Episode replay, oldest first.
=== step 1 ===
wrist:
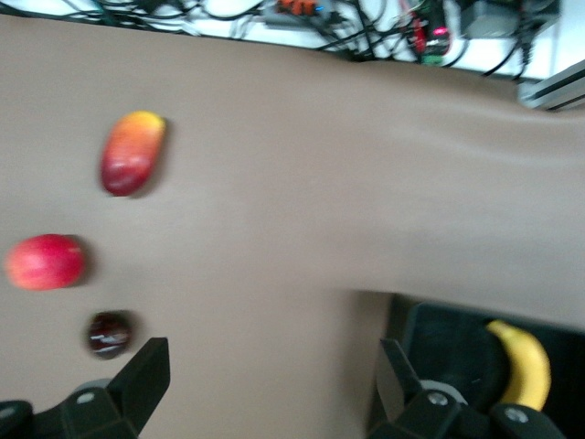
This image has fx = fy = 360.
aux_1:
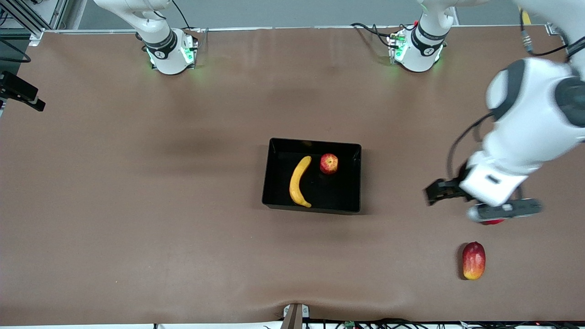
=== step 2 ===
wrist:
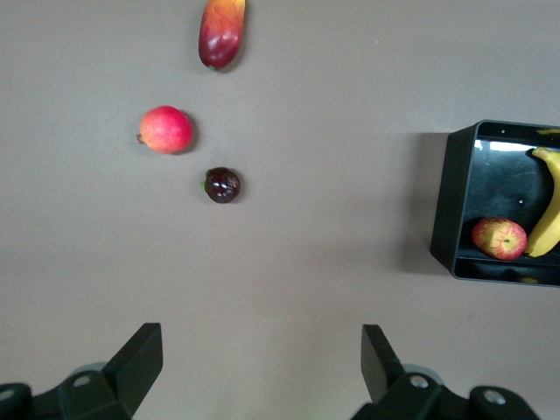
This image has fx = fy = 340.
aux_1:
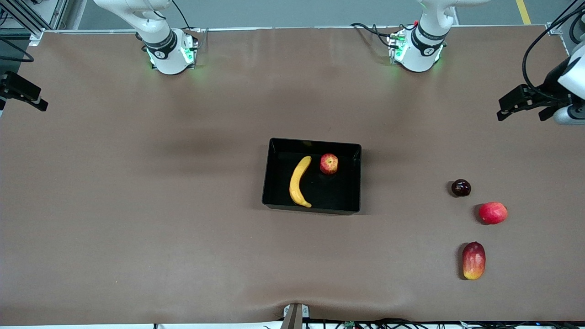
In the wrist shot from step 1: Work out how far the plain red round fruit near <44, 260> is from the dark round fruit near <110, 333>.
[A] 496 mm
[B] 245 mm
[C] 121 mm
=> [C]
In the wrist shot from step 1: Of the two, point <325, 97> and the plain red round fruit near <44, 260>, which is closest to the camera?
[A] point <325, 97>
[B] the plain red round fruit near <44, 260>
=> [B]
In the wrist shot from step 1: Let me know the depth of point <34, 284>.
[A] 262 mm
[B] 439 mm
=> [B]
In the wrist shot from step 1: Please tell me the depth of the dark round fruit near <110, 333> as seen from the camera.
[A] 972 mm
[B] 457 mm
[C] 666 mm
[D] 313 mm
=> [B]
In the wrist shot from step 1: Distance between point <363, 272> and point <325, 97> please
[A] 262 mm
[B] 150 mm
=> [A]
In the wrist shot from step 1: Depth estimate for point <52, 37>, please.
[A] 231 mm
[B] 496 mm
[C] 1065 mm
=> [B]
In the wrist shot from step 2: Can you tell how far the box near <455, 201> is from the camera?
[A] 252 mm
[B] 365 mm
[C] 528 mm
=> [C]
